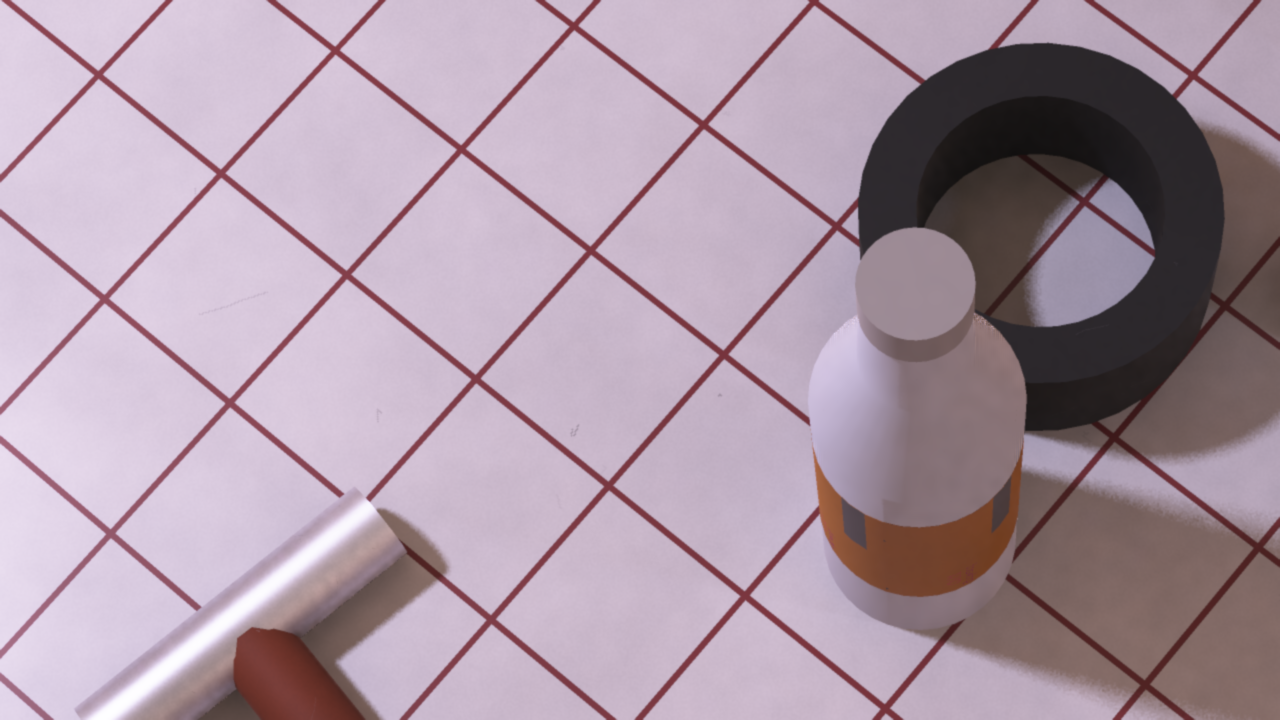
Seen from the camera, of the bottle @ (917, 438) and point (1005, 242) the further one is point (1005, 242).
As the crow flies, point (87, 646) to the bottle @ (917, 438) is 31.0 cm.
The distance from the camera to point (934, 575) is 102.1 cm.
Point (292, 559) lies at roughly 107.7 cm from the camera.
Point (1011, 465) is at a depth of 96.5 cm.
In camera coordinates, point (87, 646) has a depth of 110.0 cm.
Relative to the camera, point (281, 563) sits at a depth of 107.7 cm.
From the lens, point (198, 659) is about 106.8 cm away.
